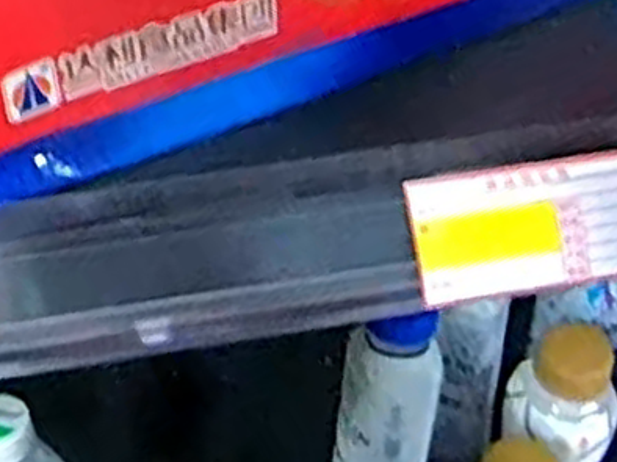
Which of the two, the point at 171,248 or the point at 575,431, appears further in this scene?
the point at 575,431

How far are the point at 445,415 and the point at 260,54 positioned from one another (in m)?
0.417

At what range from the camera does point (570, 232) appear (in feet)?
1.086

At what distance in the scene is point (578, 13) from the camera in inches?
16.82

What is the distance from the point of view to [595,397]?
59.5 centimetres

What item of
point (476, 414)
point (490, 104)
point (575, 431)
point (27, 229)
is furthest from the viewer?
point (476, 414)

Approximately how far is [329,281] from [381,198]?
3.0 centimetres

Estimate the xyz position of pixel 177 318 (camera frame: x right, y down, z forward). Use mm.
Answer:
(-40, 27, 322)

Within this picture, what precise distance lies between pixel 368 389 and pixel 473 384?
10.1 centimetres

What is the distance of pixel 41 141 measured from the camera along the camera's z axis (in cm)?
30.8

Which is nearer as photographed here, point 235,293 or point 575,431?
point 235,293

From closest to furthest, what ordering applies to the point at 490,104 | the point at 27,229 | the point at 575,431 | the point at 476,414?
the point at 27,229 → the point at 490,104 → the point at 575,431 → the point at 476,414

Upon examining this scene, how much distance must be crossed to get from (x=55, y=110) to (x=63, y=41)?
0.022 m

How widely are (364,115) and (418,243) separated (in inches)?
4.30

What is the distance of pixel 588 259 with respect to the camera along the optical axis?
0.332 metres

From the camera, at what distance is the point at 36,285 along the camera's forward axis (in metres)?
0.312

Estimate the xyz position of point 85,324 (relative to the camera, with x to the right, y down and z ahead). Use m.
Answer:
(-0.068, 0.028, 0.317)

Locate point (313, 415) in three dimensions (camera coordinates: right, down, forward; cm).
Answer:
(0.3, 12.3, 71.8)

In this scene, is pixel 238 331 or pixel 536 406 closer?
pixel 238 331

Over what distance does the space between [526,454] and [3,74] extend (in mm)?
336

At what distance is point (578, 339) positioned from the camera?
1.873ft

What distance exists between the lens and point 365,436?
61.9 cm

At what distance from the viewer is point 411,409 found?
23.99 inches
